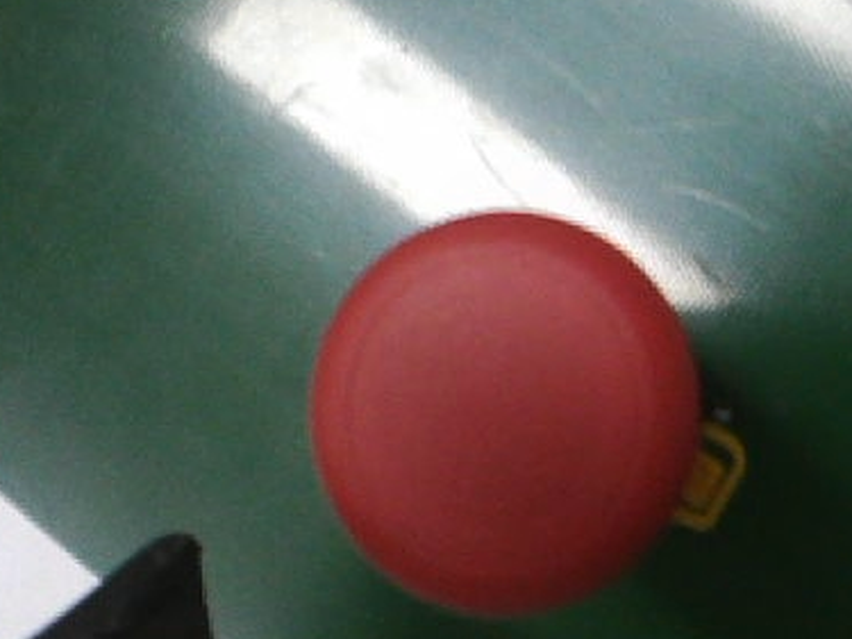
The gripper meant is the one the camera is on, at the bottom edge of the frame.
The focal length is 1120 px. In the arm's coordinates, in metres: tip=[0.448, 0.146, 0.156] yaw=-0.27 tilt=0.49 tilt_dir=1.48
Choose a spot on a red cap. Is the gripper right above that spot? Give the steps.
Red cap: at (503, 408)
Spot straight below the gripper: (569, 615)
Gap right in the image ≈ -0.006 m
Gap up in the image ≈ 0.021 m
Image right, in the arm's axes = (cos(yaw), sin(yaw)) = (cos(-0.27), sin(-0.27)) = (0.964, -0.267)
Image up, in the arm's axes = (-sin(yaw), cos(yaw)) = (0.267, 0.964)
Move = gap right × image right + gap up × image up = -0.006 × (0.964, -0.267) + 0.021 × (0.267, 0.964) = (0.000, 0.022) m
New position = tip + move = (0.448, 0.146) + (0.000, 0.022) = (0.448, 0.168) m
Distance to move = √(0.000² + 0.022²) = 0.022 m
Lined up (within 0.02 m)? 0.022 ≥ 0.02, so no
